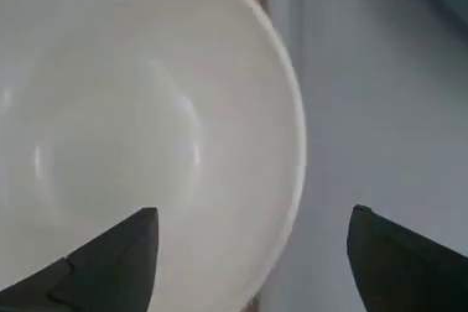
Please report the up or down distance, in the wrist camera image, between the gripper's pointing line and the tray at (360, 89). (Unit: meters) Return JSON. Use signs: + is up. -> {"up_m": 0.014}
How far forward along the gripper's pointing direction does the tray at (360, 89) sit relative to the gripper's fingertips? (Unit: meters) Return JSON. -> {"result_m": 0.107}
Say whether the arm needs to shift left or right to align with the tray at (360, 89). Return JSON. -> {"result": "right"}
